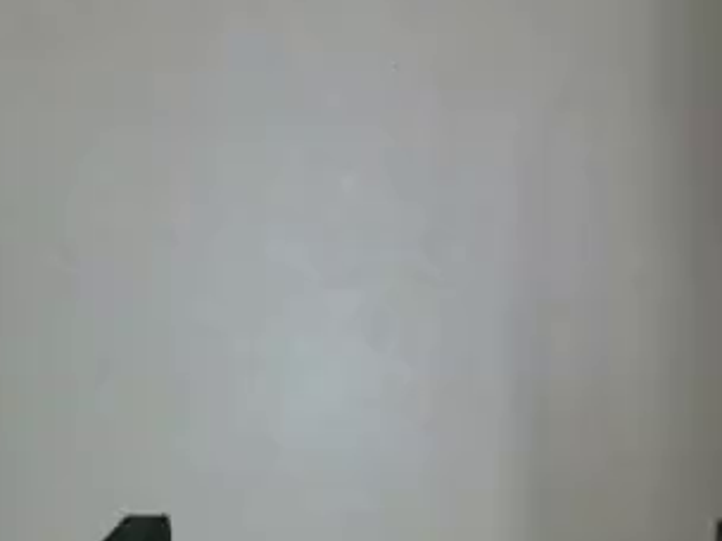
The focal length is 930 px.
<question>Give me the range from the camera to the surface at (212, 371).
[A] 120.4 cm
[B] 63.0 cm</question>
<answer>[B]</answer>
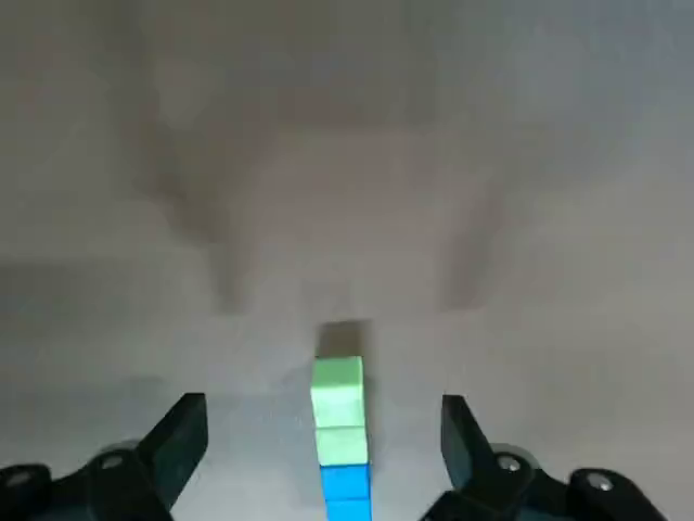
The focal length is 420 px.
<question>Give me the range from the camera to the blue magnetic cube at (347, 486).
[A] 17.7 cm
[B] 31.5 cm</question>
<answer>[A]</answer>
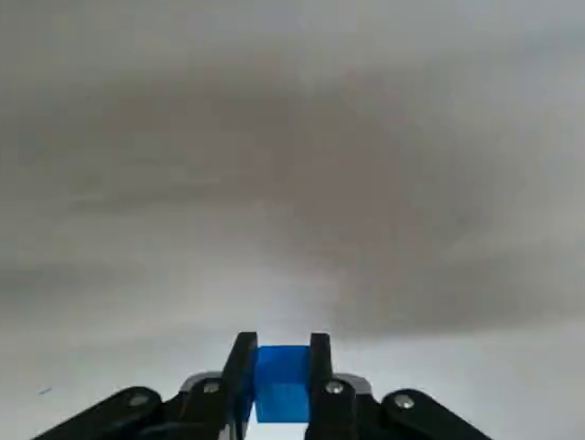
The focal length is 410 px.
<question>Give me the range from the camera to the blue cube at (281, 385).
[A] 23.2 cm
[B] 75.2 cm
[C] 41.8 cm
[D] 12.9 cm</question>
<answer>[D]</answer>
